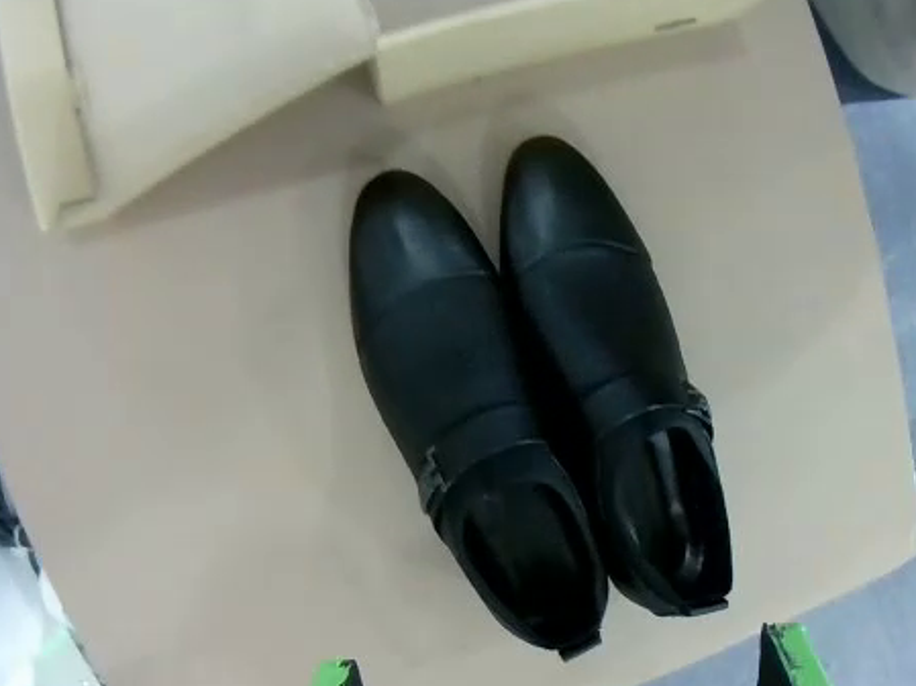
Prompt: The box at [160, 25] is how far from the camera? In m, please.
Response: 0.345 m

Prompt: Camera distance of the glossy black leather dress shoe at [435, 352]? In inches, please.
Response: 14.3 in

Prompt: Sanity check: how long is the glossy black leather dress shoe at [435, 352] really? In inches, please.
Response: 10.2 in

